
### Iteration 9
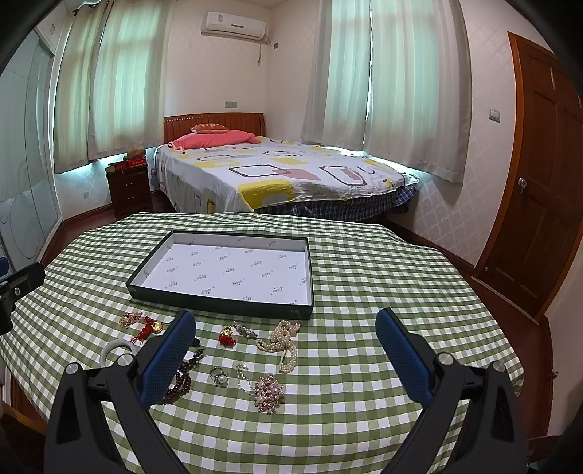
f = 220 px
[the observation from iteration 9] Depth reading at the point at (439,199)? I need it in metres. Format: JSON {"result_m": 1.365}

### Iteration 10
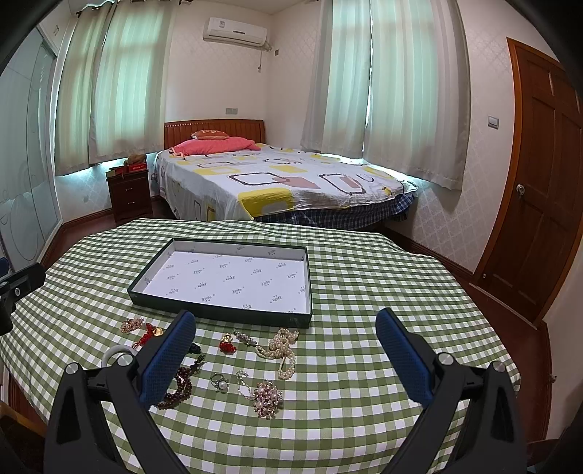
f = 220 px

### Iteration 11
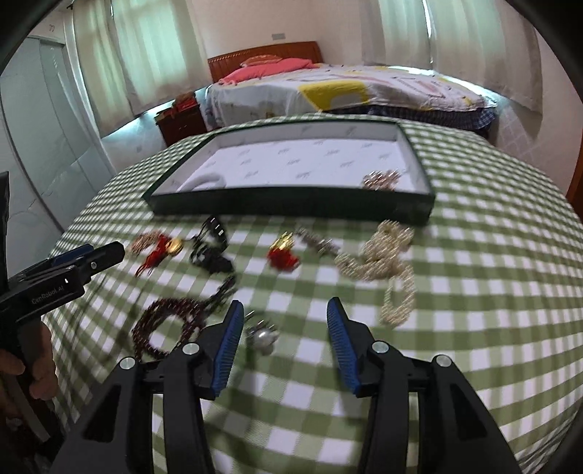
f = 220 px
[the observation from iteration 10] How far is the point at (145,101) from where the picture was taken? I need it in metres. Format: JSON {"result_m": 1.674}

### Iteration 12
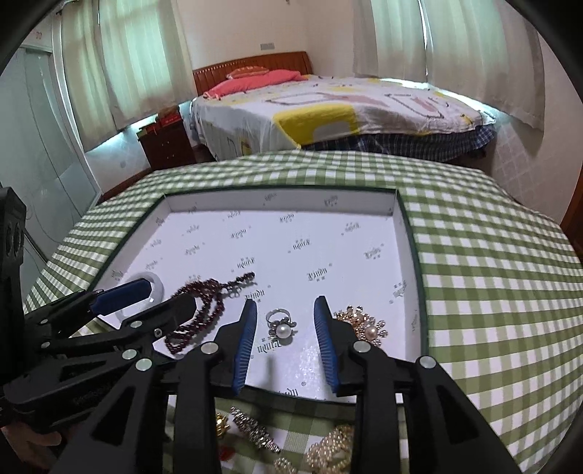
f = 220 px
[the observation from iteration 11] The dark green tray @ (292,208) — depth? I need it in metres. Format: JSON {"result_m": 0.200}
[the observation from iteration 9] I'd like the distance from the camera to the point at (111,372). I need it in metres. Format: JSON {"result_m": 0.053}
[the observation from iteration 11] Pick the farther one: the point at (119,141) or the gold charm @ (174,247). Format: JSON {"result": "point at (119,141)"}
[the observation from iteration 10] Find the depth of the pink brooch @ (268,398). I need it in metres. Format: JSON {"result_m": 0.233}
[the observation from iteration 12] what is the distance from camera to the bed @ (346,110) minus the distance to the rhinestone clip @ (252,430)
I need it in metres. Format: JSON {"result_m": 0.344}
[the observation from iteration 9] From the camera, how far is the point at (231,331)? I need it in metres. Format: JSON {"result_m": 0.310}
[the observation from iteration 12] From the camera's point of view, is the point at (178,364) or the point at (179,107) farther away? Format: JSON {"result": "point at (179,107)"}
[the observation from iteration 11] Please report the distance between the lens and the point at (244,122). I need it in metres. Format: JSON {"result_m": 1.006}
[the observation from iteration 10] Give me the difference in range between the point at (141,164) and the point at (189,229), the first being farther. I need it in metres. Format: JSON {"result_m": 1.171}
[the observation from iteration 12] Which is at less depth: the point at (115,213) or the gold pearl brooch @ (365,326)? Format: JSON {"result": "gold pearl brooch @ (365,326)"}
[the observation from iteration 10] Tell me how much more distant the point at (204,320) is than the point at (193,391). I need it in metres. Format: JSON {"result_m": 0.112}
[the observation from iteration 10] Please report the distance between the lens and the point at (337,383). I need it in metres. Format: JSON {"result_m": 0.256}
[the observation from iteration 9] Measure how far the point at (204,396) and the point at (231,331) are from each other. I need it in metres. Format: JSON {"result_m": 0.111}
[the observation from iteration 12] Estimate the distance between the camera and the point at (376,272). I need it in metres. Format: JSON {"result_m": 0.190}
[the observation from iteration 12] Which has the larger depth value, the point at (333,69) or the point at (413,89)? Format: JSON {"result": "point at (333,69)"}
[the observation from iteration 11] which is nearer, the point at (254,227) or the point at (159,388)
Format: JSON {"result": "point at (159,388)"}
